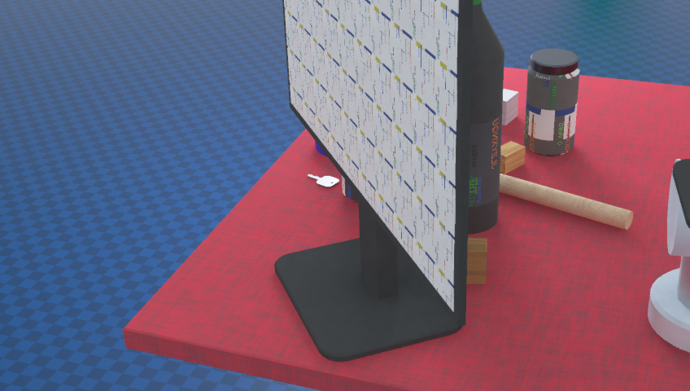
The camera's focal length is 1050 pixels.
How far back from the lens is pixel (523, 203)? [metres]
I'd estimate 1.40 m.
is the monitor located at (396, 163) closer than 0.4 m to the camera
no
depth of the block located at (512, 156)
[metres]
The depth is 1.47 m.
